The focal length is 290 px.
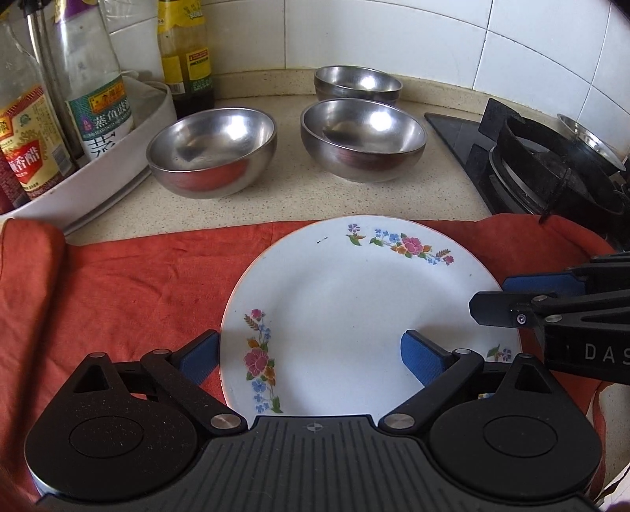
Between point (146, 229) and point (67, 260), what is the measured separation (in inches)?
3.50

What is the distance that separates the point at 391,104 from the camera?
1.018ft

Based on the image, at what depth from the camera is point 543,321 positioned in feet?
0.27

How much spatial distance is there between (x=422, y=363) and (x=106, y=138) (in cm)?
30.6

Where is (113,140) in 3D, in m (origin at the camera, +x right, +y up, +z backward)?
(-0.190, 0.119, -0.213)

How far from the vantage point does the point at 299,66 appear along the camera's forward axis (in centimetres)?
38.9

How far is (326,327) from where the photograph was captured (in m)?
0.16

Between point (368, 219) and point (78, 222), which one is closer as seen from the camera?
point (368, 219)

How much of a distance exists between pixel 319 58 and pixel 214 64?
0.17 m

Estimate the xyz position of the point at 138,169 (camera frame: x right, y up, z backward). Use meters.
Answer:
(-0.182, 0.100, -0.256)

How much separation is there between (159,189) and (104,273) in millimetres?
109

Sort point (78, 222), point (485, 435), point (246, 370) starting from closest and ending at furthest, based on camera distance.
point (485, 435), point (246, 370), point (78, 222)

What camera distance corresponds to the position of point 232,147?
257mm

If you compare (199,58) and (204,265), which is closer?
(204,265)

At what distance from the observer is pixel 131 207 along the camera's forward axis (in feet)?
0.81

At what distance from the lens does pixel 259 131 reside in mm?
252

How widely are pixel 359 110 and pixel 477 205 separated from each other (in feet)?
0.52

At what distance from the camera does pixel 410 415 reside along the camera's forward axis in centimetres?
6.2

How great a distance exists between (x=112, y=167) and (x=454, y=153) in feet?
1.26

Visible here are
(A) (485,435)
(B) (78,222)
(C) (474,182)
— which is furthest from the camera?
(C) (474,182)

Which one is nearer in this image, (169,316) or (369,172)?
(169,316)

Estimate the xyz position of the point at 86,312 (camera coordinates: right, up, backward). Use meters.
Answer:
(-0.176, -0.036, -0.175)

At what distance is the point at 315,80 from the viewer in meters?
0.31
